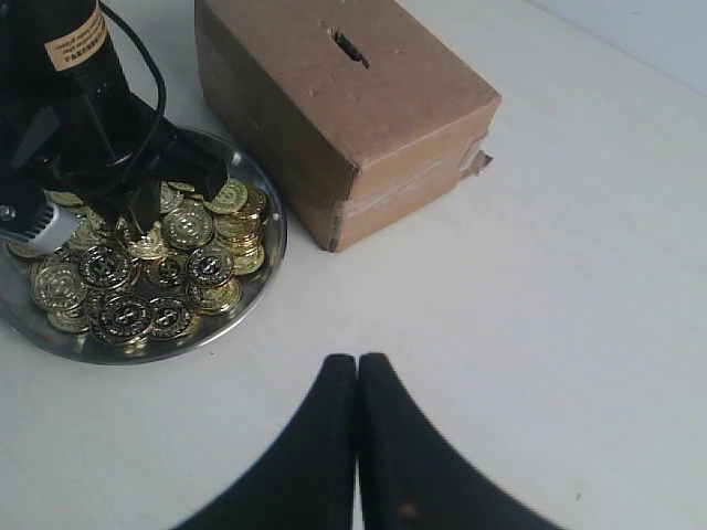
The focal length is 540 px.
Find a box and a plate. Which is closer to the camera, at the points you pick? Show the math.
Box: pixel (344, 99), depth ≈ 35.5 cm
Plate: pixel (271, 254), depth ≈ 39.2 cm
Comparison: 35.5 < 39.2
Closer to the camera: box
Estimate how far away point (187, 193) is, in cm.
40.9
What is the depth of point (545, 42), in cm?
60.4
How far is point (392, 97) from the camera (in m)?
0.363
